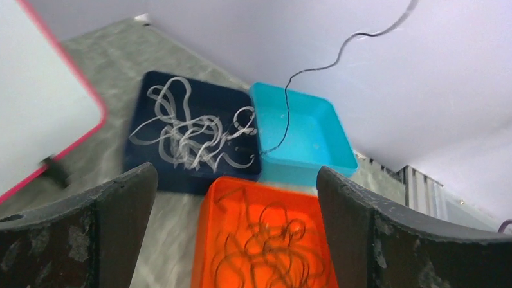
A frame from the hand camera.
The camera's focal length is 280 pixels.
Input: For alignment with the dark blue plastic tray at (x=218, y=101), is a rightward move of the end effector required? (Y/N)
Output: N
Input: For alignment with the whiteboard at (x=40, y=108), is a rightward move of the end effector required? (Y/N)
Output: N
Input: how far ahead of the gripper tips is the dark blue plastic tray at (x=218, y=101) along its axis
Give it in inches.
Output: 11.1
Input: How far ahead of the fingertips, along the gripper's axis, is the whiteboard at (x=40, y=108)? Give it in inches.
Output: 5.5
